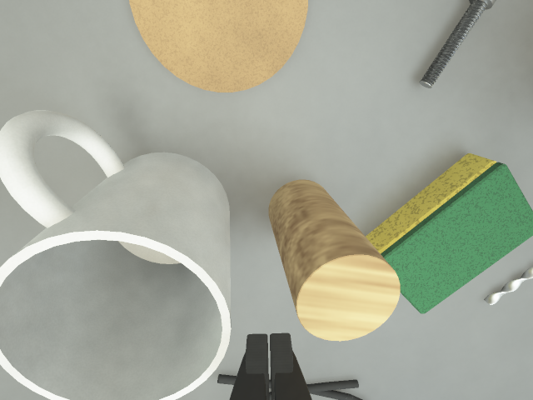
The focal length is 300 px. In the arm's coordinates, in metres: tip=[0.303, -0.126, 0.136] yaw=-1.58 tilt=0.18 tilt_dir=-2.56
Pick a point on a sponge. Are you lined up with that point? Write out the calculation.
Sponge: pixel (454, 230)
Going straight down, the gripper lands at: (252, 238)
Gap right in the picture ≈ 0.124 m
Gap up in the picture ≈ 0.012 m
Picture right, in the arm's axes = (cos(yaw), sin(yaw)) = (cos(-1.58), sin(-1.58)) = (-0.009, -1.000)
Picture up, in the arm's axes = (-sin(yaw), cos(yaw)) = (1.000, -0.009)
Move = gap right × picture right + gap up × picture up = 0.124 × (-0.009, -1.000) + 0.012 × (1.000, -0.009) = (0.011, -0.124) m
Target = tip + move = (0.303, -0.126) + (0.011, -0.124) = (0.314, -0.250) m
Length of the move = √(0.011² + (-0.124)²) = 0.124 m
Lined up (within 0.02 m)? 0.124 ≥ 0.02, so no
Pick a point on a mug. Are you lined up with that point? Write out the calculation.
Mug: pixel (114, 289)
Going straight down, the gripper lands at: (252, 238)
Gap right in the picture ≈ -0.078 m
Gap up in the picture ≈ -0.002 m
Picture right, in the arm's axes = (cos(yaw), sin(yaw)) = (cos(-1.58), sin(-1.58)) = (-0.009, -1.000)
Picture up, in the arm's axes = (-sin(yaw), cos(yaw)) = (1.000, -0.009)
Move = gap right × picture right + gap up × picture up = -0.078 × (-0.009, -1.000) + (-0.002) × (1.000, -0.009) = (-0.001, 0.078) m
Target = tip + move = (0.303, -0.126) + (-0.001, 0.078) = (0.302, -0.048) m
Length of the move = √((-0.001)² + 0.078²) = 0.078 m
Lined up (within 0.02 m)? 0.078 ≥ 0.02, so no
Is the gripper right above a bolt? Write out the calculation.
Bolt: pixel (455, 40)
Going straight down, the gripper lands at: (252, 238)
Gap right in the picture ≈ 0.116 m
Gap up in the picture ≈ 0.119 m
Picture right, in the arm's axes = (cos(yaw), sin(yaw)) = (cos(-1.58), sin(-1.58)) = (-0.009, -1.000)
Picture up, in the arm's axes = (-sin(yaw), cos(yaw)) = (1.000, -0.009)
Move = gap right × picture right + gap up × picture up = 0.116 × (-0.009, -1.000) + 0.119 × (1.000, -0.009) = (0.118, -0.117) m
Target = tip + move = (0.303, -0.126) + (0.118, -0.117) = (0.421, -0.243) m
Length of the move = √(0.118² + (-0.117)²) = 0.166 m
Lined up (within 0.02 m)? 0.166 ≥ 0.02, so no
